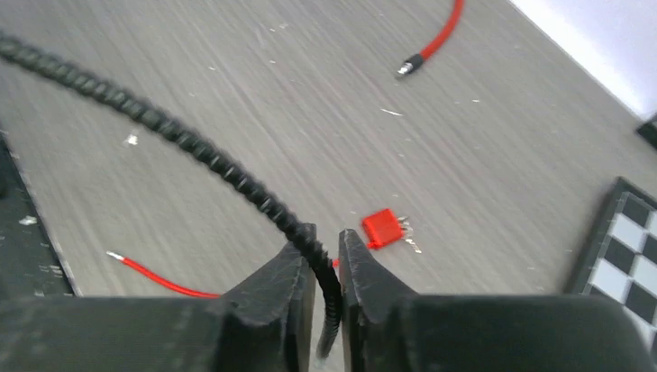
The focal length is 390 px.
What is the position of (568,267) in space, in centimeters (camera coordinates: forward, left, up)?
(41.8, -26.3, -8.9)

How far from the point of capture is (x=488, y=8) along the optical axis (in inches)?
24.14

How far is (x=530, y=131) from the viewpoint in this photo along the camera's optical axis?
0.50 m

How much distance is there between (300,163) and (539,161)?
300mm

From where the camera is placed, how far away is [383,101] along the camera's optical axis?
48.5cm

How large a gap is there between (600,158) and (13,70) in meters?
0.70

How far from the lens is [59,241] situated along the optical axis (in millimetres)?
347

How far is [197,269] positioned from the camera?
354mm

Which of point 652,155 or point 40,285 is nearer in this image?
point 40,285

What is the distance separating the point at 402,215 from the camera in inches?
16.28

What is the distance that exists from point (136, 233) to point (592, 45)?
26.59 inches

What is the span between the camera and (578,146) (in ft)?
1.66

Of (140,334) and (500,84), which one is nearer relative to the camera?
(140,334)

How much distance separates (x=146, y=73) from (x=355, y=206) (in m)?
0.28

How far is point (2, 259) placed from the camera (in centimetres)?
33.1

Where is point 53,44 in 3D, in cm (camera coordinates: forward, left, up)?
(44.5, 31.2, 16.1)
